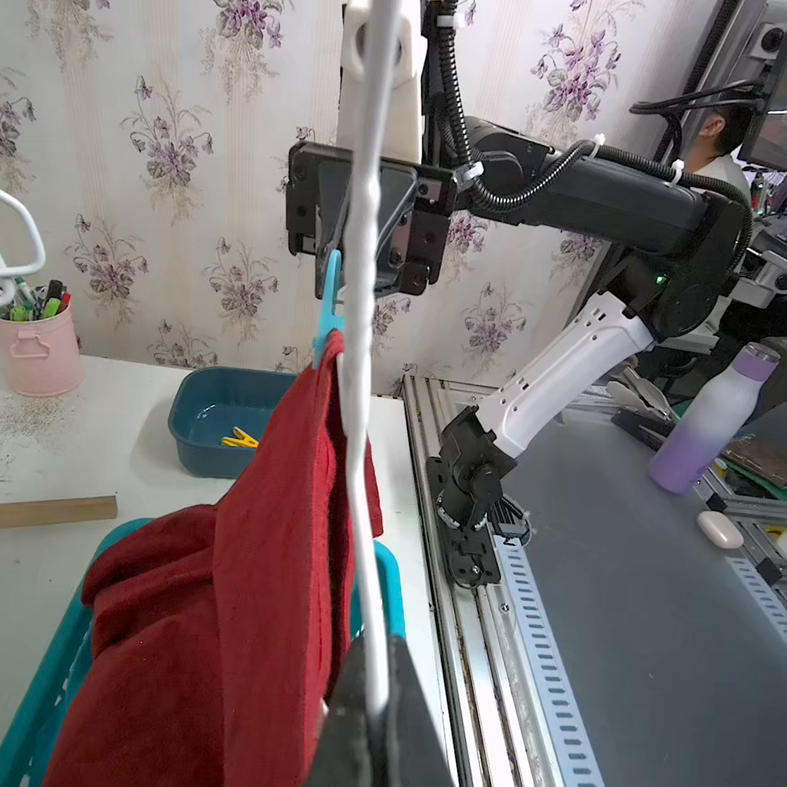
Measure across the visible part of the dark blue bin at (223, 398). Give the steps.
Actual size ≈ 17.0 cm
Edges: (189, 472), (245, 369)
Size in pixels = √((245 − 189)² + (472 − 369)²) = 117 px
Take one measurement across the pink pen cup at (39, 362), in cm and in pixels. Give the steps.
Actual size ≈ 10.8 cm
Edges: (32, 321), (45, 396)
Size in pixels = √((45 − 32)² + (396 − 321)²) = 76 px
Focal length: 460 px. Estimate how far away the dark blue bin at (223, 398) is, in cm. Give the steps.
Distance = focal length × actual size ÷ size in pixels = 460 × 17.0 ÷ 117 = 66.8 cm
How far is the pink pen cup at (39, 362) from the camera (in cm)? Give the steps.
Distance = focal length × actual size ÷ size in pixels = 460 × 10.8 ÷ 76 = 65.4 cm
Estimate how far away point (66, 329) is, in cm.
63.3
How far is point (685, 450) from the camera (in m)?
0.738
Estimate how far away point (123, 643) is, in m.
0.291
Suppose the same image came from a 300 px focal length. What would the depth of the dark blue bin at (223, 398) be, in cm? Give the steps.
Distance = focal length × actual size ÷ size in pixels = 300 × 17.0 ÷ 117 = 43.6 cm
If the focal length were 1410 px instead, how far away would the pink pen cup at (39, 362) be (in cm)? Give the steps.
Distance = focal length × actual size ÷ size in pixels = 1410 × 10.8 ÷ 76 = 200.4 cm
